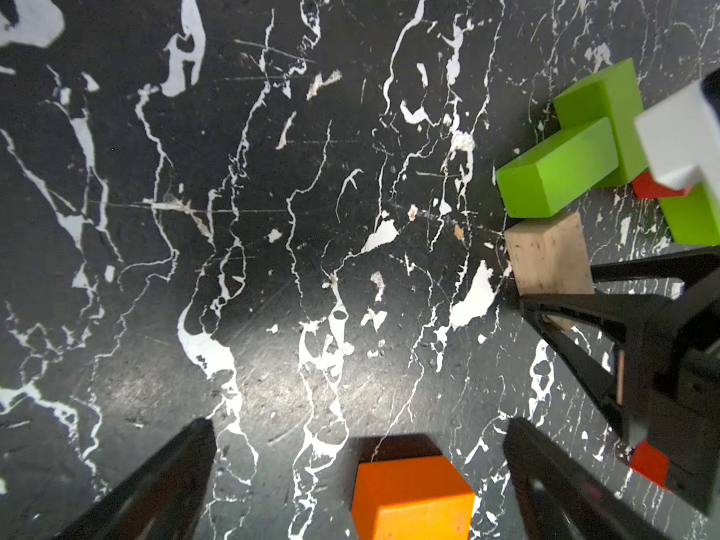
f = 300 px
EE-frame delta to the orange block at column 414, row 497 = 2.7 centimeters to the right, 7.8 centimeters down, 2.3 centimeters forward.
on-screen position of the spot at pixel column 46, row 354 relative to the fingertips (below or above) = Above.
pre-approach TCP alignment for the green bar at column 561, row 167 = 10.6 centimeters to the right, 5.9 centimeters up.
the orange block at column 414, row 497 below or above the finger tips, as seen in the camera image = Below.
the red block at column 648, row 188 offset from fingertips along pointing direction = 15.4 centimeters.
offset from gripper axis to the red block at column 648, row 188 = 20.7 centimeters to the right, 3.6 centimeters up.
